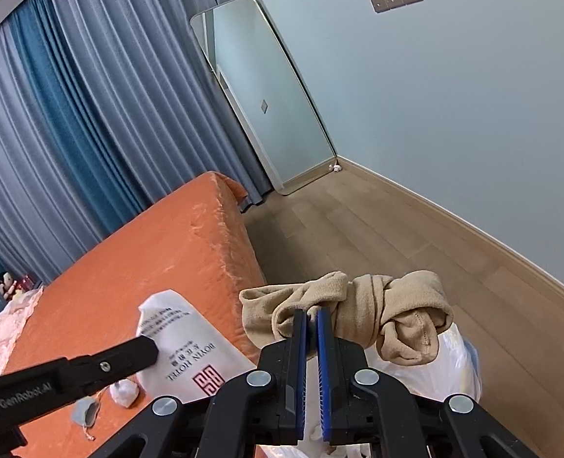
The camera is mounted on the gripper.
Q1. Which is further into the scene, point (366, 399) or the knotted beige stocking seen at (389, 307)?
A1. The knotted beige stocking seen at (389, 307) is further.

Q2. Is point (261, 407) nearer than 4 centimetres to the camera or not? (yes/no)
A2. No.

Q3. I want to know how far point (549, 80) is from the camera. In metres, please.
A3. Looks like 0.401 metres.

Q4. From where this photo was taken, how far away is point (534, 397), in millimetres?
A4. Roughly 473 millimetres.

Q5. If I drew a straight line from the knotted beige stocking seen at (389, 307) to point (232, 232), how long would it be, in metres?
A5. They're about 0.873 metres apart.

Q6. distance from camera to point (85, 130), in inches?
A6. Point (85, 130) sits about 64.4 inches away.

